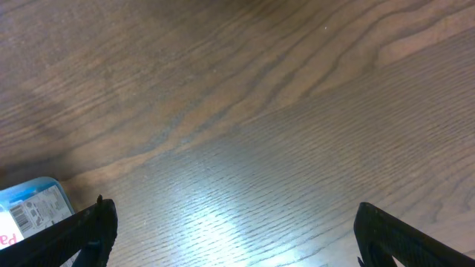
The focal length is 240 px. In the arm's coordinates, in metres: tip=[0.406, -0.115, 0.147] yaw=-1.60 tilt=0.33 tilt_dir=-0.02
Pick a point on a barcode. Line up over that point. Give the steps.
Barcode: at (17, 211)
Where the gripper would land: (236, 150)
Error right in the picture ≈ -0.190 m
Error up in the picture ≈ -0.046 m
Picture right, in the arm's axes = (cos(yaw), sin(yaw)) = (cos(-1.60), sin(-1.60)) = (-0.029, -1.000)
Picture up, in the arm's axes = (-sin(yaw), cos(yaw)) = (1.000, -0.029)
Move = error right × picture right + error up × picture up = -0.190 × (-0.029, -1.000) + (-0.046) × (1.000, -0.029) = (-0.040, 0.191) m
Goal = tip + move = (0.406, -0.115) + (-0.040, 0.191) = (0.366, 0.076) m
Distance to move = √((-0.040)² + 0.191²) = 0.195 m
Lined up to begin with (within 0.02 m)? 0.195 ≥ 0.02, so no
